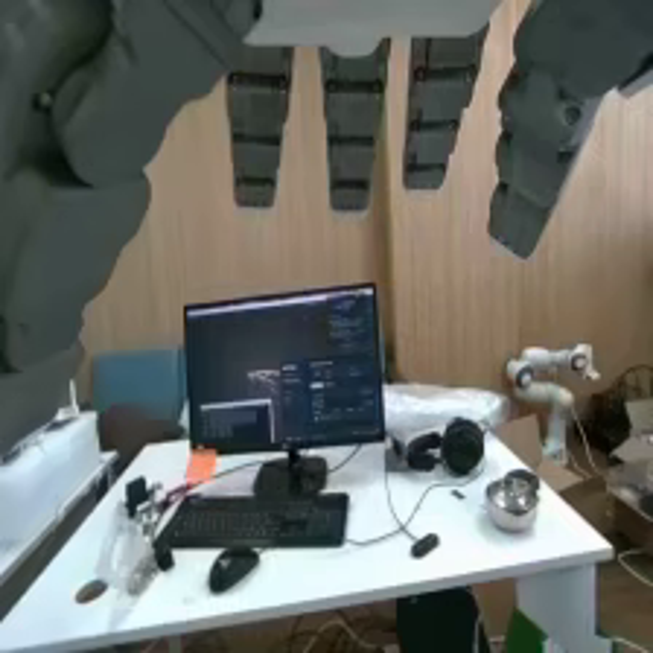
Pixel column 607, row 578 has a depth from the camera of 1.7 meters.
Pixel column 386, row 325 lies at roughly 2.8 meters from the camera.
Relative to the camera, pixel column 534, row 357 sits at a depth of 2.5 meters.
